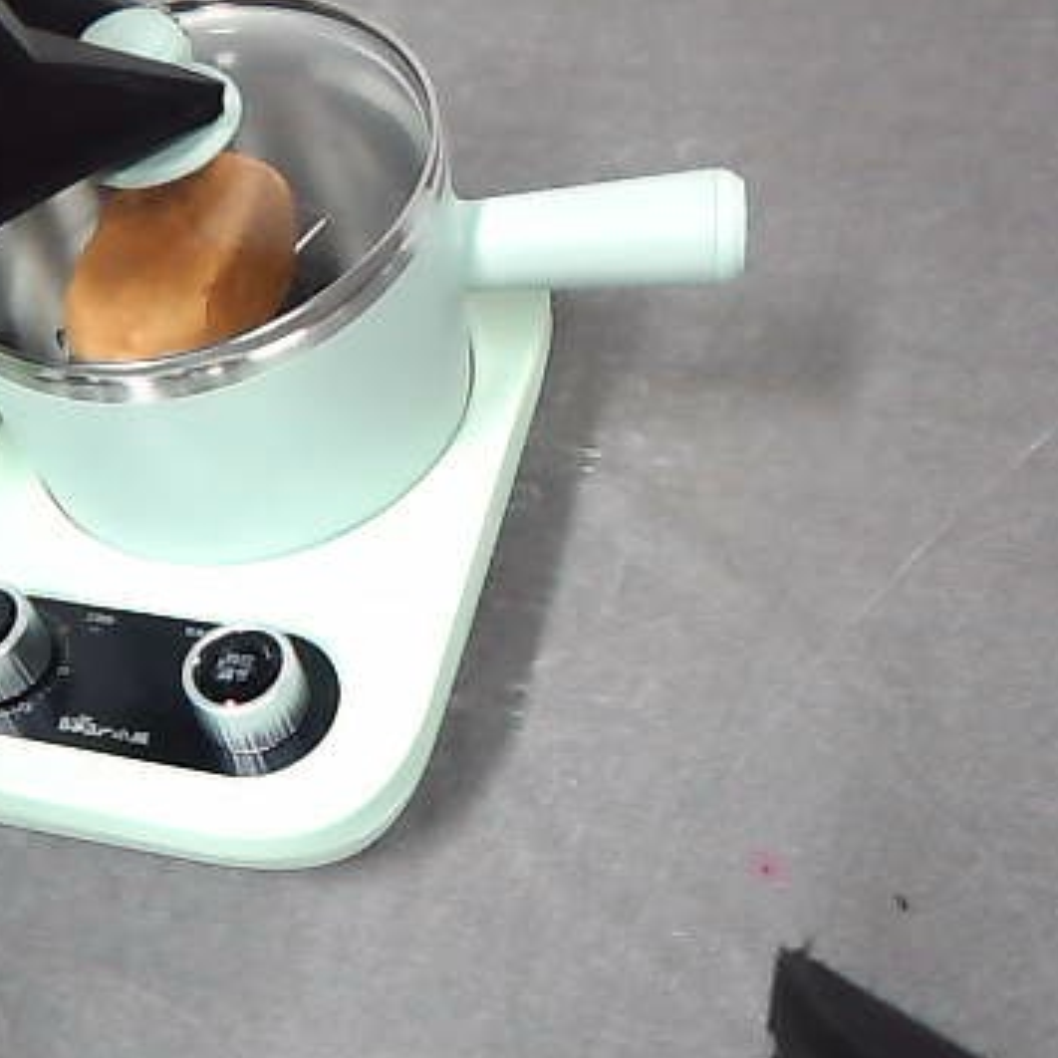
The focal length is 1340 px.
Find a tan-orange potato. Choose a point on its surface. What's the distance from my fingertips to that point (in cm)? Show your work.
Where the fingertips would meet: pixel (348, 1003), depth ≈ 12.3 cm
Tan-orange potato: pixel (186, 255), depth ≈ 39.7 cm
Ahead = object depth - fingertip depth = 39.7 - 12.3 = 27.4 cm
Right of the fingertips ≈ -4.5 cm
Down from the fingertips ≈ -15.5 cm
Straight-line distance = √(ahead² + right² + down²) = √(27.4² + (-4.5)² + (-15.5)²) = 31.8 cm
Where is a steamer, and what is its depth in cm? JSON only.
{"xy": [255, 413], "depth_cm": 37.6}
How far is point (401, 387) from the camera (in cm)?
40.0
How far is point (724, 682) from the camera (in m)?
0.44
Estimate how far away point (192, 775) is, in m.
0.39
